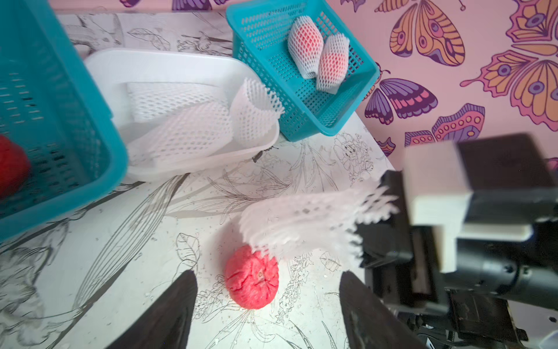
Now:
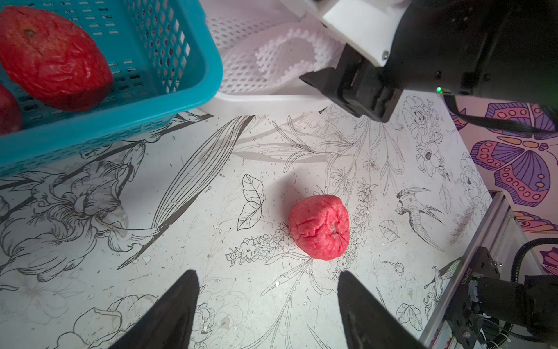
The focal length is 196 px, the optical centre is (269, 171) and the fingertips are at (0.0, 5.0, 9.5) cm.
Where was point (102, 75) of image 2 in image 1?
[15, 169]
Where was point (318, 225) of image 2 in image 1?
[243, 278]
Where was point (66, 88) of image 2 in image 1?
out of view
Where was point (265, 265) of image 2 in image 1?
[202, 323]
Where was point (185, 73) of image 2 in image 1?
[99, 161]
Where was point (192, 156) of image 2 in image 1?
[121, 226]
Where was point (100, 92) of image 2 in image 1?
[13, 184]
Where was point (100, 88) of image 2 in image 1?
[12, 181]
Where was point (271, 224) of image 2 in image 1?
[207, 280]
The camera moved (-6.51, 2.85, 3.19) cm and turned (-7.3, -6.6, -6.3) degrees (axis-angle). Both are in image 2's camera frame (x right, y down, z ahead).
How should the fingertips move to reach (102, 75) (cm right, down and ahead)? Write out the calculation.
Same point in image 1: (15, 169)
Lens distortion: small, but non-square pixels can throw off triangulation
Depth ≈ 17.4 cm
Right of the camera ≈ -14.9 cm
Down from the camera ≈ -8.0 cm
From the fingertips = (right, down, depth) - fingertips = (-14.9, -8.0, 17.4) - (0.0, 5.0, 9.5) = (-14.9, -13.0, 7.9) cm
Is that point where the fingertips would close? no
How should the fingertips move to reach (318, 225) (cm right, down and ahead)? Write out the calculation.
Same point in image 1: (243, 278)
Lens distortion: small
With the camera's turn undone = (243, 278) rotated by (7.3, 6.6, 6.3) degrees = (257, 245)
Disparity in x = 257 - 318 = -61 px
Pixels from centre = 257 - 269 = -12 px
Depth = (focal length × move right - pixels from centre × move ahead) / disparity = (196 × (-6.51) - (-12) × 3.19) / (-61) = (-1275.96 - (-38.28)) / (-61) = -1237.68 / (-61) = 20.3 cm
Right of the camera ≈ 5.1 cm
Down from the camera ≈ 5.3 cm
From the fingertips = (right, down, depth) - fingertips = (5.1, 5.3, 20.3) - (0.0, 5.0, 9.5) = (5.1, 0.3, 10.8) cm
Is that point where the fingertips would close? no
